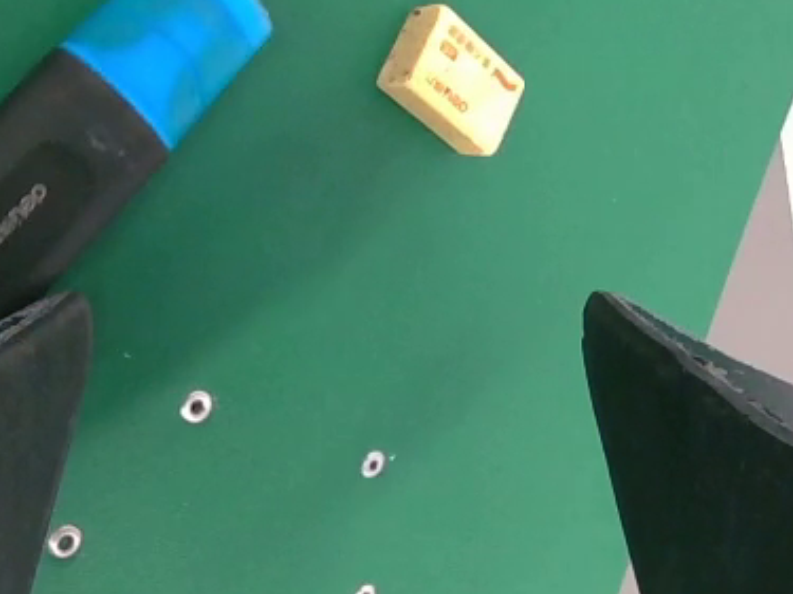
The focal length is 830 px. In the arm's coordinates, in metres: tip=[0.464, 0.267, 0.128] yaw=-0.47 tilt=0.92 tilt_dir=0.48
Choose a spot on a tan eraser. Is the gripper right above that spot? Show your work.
Tan eraser: at (443, 72)
Spot straight below the gripper: (240, 271)
Offset right in the picture ≈ 0.046 m
Offset up in the picture ≈ 0.041 m
Picture right, in the arm's axes = (cos(yaw), sin(yaw)) = (cos(-0.47), sin(-0.47)) = (0.892, -0.453)
Picture up, in the arm's axes = (-sin(yaw), cos(yaw)) = (0.453, 0.892)
Move = offset right · picture right + offset up · picture up = 0.046 · (0.892, -0.453) + 0.041 · (0.453, 0.892) = (0.060, 0.016) m
Target = tip + move = (0.464, 0.267) + (0.060, 0.016) = (0.524, 0.283) m
Distance to move = √(0.060² + 0.016²) = 0.062 m
Lined up (within 0.02 m)? 0.062 ≥ 0.02, so no
